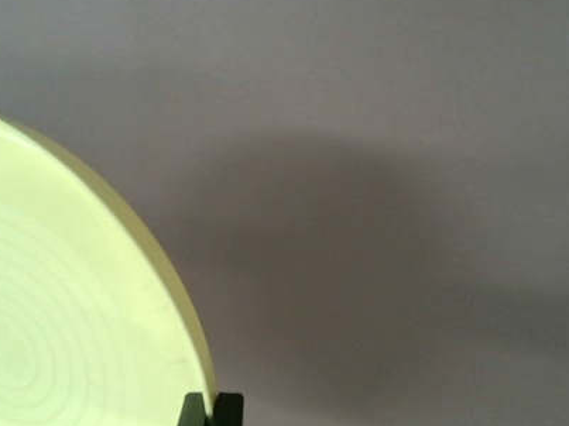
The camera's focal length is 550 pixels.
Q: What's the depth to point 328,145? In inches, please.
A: 12.9
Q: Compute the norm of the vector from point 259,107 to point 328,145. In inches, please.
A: 1.9
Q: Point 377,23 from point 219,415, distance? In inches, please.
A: 9.3
